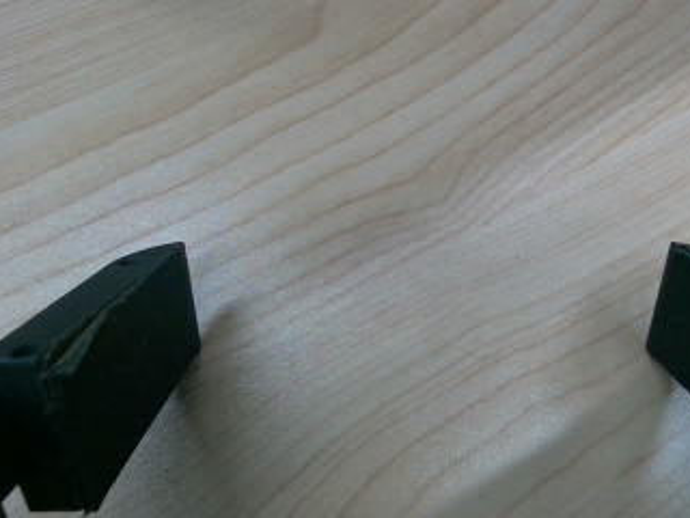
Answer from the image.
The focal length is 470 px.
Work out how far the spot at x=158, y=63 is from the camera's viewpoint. roughly 17.1 cm
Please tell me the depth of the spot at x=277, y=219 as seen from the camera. roughly 14.3 cm
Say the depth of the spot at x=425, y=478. roughly 11.2 cm
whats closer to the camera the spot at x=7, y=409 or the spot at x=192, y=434 the spot at x=7, y=409
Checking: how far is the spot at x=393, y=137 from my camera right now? roughly 15.4 cm
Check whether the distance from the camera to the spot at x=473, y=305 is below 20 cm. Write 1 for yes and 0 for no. 1
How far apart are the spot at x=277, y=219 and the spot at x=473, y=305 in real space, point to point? roughly 6.3 cm
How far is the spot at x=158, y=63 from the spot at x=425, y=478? roughly 16.1 cm
